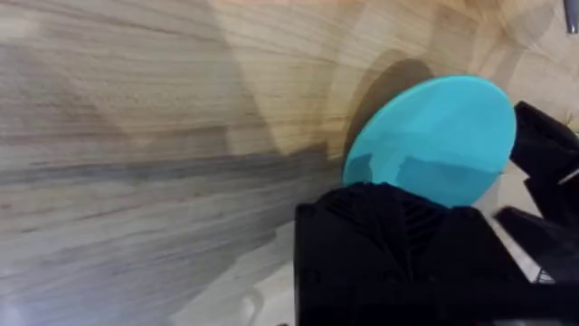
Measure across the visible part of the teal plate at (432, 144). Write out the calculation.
True size ≈ 8.0 cm
Opposite edges: (369, 121), (509, 152)
Size in pixels = √((509 − 369)² + (152 − 121)²) = 143 px
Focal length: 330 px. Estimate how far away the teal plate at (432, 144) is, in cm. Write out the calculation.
Depth = focal length × true size ÷ size in pixels = 330 × 8.0 ÷ 143 = 18.5 cm
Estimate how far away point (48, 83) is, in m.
0.10
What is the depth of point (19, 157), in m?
0.10
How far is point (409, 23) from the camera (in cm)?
19.1
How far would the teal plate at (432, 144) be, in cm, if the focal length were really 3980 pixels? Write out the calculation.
Depth = focal length × true size ÷ size in pixels = 3980 × 8.0 ÷ 143 = 222.7 cm
